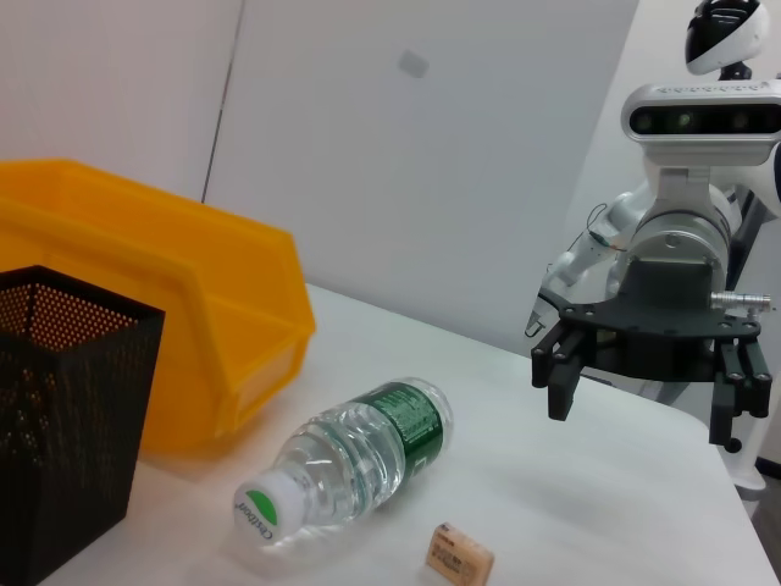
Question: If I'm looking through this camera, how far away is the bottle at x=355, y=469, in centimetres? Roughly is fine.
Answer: 40 centimetres, roughly.

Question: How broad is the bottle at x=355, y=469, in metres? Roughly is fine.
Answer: It measures about 0.06 metres.

